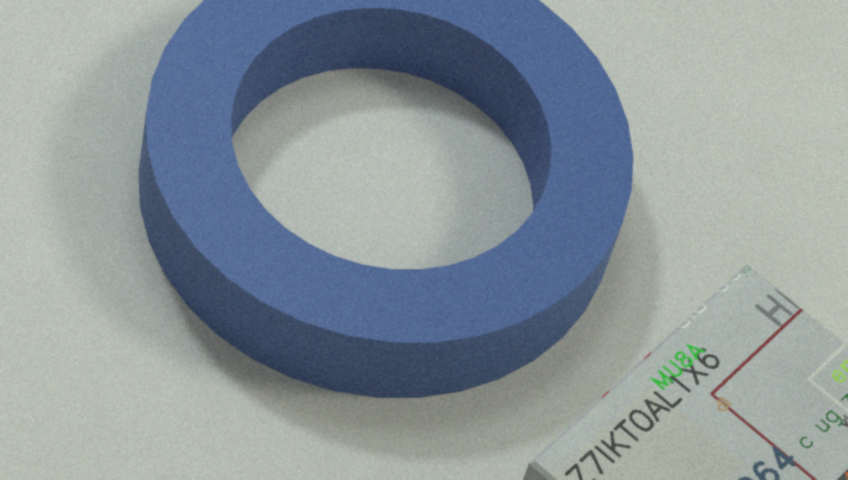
So which is further, the spot at pixel (664, 470) or the spot at pixel (596, 247)? Reply in plain English. The spot at pixel (596, 247) is deeper.
What is the distance between the spot at pixel (513, 12) and the spot at pixel (664, 470), measured point to point in cm? Reply in plain English. About 20.3 centimetres, straight-line.
How far away does the spot at pixel (830, 139) sit from the point where this was shot in cm? Reply in plain English. 74.2 centimetres.
Report the depth value at the spot at pixel (572, 95). In cm, please. Reply in plain English. Its depth is about 70.6 centimetres.
depth of the spot at pixel (305, 393)
In cm, please. Reply in plain English. Estimated at 67.6 centimetres.
what depth is the spot at pixel (513, 12) at
In cm, please. Reply in plain English. Looks like 71.8 centimetres.
Tell me how far it is between the spot at pixel (572, 95) and the spot at pixel (830, 139). In cm, please. Reply in plain English. Straight line: 7.6 centimetres.
